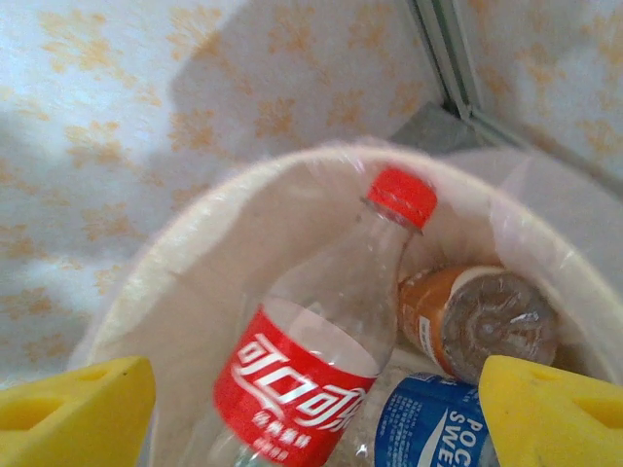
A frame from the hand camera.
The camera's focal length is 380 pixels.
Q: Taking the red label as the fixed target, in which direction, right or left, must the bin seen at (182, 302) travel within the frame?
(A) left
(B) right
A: (B) right
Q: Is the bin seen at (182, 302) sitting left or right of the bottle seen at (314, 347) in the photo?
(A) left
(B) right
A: (A) left
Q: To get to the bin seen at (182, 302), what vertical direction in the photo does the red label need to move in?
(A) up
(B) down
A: (A) up
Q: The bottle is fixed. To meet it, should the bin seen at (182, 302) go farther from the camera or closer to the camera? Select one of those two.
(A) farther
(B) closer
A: (B) closer
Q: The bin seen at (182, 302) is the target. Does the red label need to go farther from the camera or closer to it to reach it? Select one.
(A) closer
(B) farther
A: (B) farther
